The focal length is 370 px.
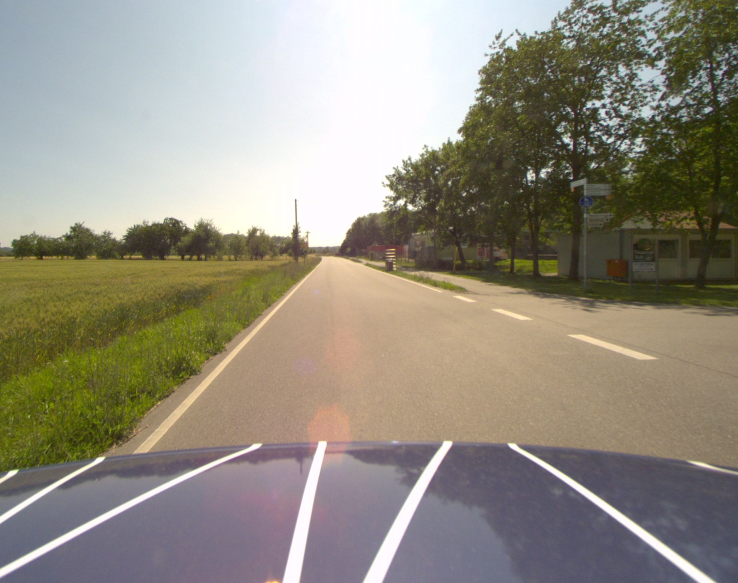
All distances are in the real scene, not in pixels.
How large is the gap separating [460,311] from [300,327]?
4596 millimetres

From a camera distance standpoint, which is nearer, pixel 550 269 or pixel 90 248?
pixel 550 269

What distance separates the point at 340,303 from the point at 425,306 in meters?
2.71

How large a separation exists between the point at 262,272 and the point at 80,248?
65.5 m

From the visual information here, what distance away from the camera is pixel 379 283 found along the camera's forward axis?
19211 millimetres

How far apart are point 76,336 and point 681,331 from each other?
11.0 metres

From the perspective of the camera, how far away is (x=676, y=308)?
11.6 meters

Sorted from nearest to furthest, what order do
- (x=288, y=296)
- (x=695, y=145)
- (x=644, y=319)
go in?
(x=644, y=319), (x=288, y=296), (x=695, y=145)

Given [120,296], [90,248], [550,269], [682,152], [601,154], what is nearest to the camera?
[120,296]

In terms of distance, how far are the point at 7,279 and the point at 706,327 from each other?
27.5 m

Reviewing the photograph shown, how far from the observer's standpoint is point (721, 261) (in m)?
23.2

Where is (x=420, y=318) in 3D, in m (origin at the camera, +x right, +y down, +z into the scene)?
(1.17, 0.63, 9.47)

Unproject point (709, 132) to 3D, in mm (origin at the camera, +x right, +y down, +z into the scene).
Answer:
(14831, -7135, 17885)

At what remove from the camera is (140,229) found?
232 ft

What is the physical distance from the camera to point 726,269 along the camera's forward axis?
76.7 ft

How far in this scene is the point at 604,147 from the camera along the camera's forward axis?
881 inches

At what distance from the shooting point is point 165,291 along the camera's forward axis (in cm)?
910

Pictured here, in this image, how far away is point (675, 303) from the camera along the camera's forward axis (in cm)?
1227

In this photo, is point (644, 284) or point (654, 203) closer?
point (654, 203)

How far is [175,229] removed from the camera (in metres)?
70.0

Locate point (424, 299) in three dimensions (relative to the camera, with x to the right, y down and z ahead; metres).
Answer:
(1.76, 0.22, 13.05)

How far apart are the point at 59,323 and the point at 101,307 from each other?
1.42 meters

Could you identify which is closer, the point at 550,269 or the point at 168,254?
the point at 550,269
